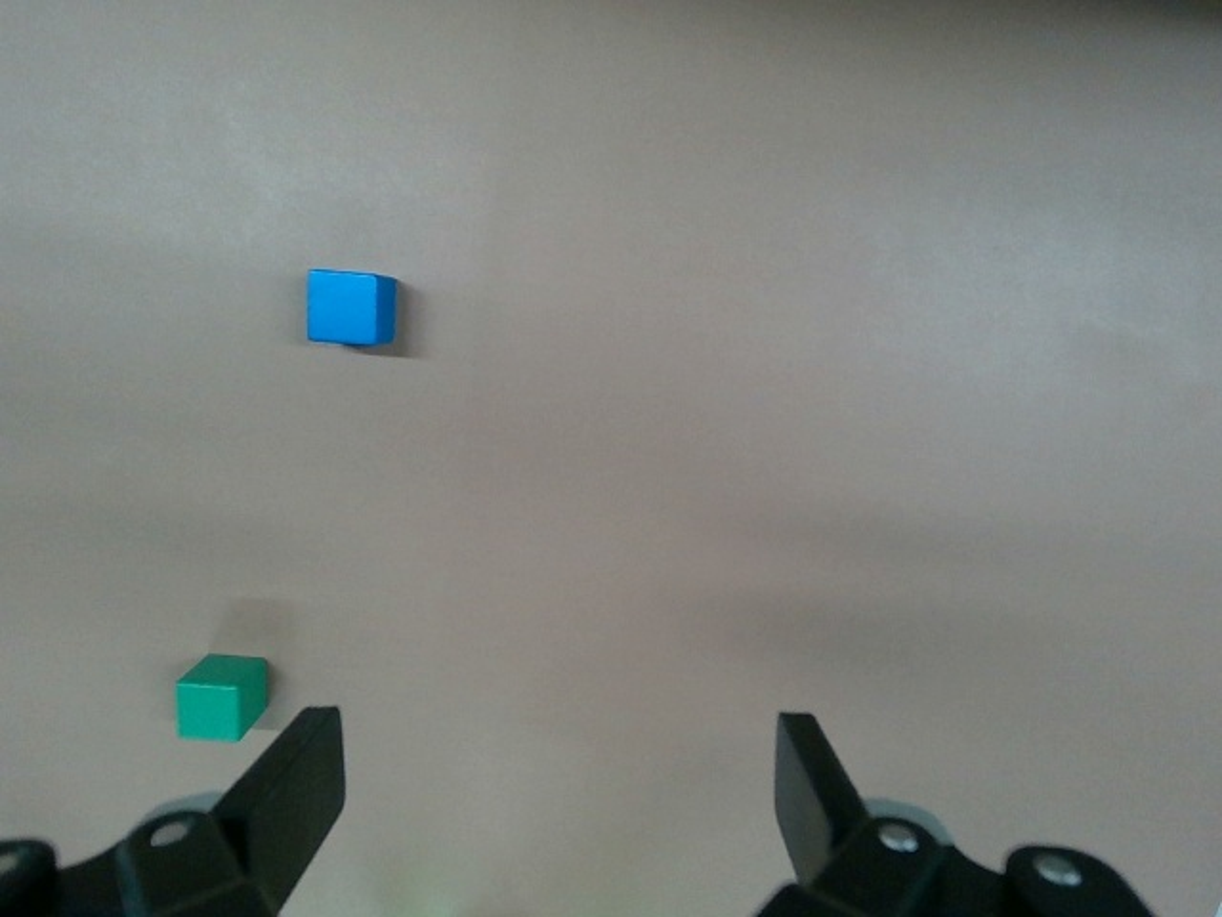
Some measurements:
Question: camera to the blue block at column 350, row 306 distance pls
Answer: The blue block at column 350, row 306 sits about 20.2in away.

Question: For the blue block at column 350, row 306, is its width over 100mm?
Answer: no

